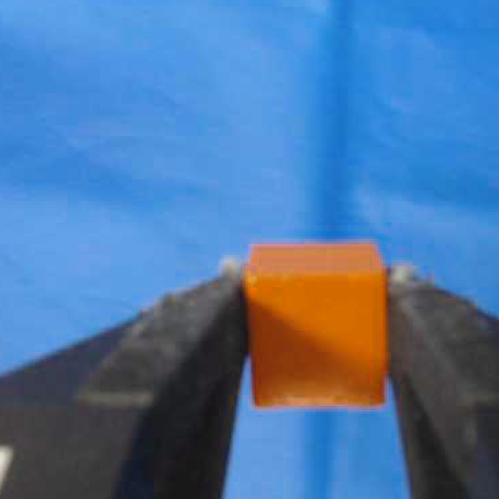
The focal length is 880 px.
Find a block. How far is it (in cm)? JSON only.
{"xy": [317, 321], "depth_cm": 15.0}
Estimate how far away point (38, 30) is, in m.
0.371
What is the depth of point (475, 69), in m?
0.377
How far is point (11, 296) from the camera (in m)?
0.392
